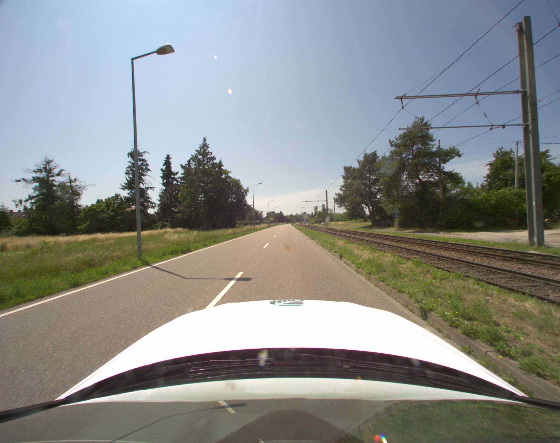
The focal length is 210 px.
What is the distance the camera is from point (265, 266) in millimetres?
7135

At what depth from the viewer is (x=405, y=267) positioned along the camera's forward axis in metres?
5.63

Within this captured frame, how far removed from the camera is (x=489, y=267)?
6666 millimetres

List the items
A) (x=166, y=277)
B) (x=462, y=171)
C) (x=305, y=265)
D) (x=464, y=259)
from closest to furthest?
(x=166, y=277) < (x=305, y=265) < (x=464, y=259) < (x=462, y=171)

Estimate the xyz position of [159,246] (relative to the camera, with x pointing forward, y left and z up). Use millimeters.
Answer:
(11353, 6763, -1377)

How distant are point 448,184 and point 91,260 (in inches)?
1366

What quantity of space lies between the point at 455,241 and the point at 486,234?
9705 millimetres

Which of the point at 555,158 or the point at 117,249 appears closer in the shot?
the point at 117,249

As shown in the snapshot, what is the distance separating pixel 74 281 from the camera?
5365 millimetres

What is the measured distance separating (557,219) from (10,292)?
4355cm

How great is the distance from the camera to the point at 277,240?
17081 mm

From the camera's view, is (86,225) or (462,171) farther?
(86,225)

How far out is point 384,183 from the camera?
28.2 meters

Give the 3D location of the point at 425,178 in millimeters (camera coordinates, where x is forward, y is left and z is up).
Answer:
(29599, -19973, 5764)

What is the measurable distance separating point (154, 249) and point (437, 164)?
32348 mm

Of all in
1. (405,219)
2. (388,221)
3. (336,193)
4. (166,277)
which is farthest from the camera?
(336,193)

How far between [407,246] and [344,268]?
7745 mm

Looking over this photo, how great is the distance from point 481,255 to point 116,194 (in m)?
63.2

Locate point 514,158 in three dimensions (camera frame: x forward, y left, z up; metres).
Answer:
(29.12, -31.98, 8.49)

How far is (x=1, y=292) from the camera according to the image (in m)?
4.20

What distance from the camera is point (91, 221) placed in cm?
4470

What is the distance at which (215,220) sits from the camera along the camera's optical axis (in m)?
59.0
